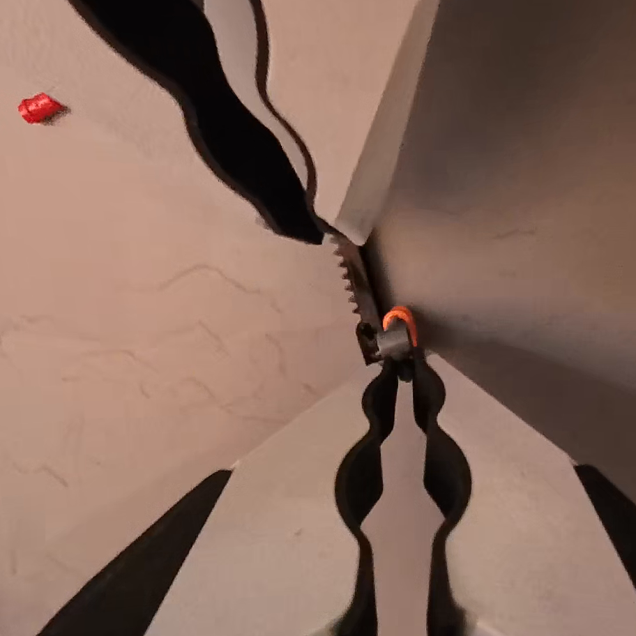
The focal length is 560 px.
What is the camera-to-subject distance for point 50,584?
0.22 metres

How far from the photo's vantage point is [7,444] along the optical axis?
0.687ft

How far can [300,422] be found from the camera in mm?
107

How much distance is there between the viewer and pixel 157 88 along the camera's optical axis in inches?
3.49

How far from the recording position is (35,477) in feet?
0.69

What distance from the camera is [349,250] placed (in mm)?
156

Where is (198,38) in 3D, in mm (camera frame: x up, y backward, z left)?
(40, -97, 16)

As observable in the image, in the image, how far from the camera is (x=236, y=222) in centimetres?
16.9

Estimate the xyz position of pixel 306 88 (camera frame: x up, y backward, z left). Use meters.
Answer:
(0.029, -0.083, 0.000)

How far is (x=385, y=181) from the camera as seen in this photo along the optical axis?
0.11 metres

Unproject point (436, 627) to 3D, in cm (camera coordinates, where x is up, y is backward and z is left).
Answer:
(-4.2, -6.7, -1.6)

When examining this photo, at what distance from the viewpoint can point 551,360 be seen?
0.15 metres
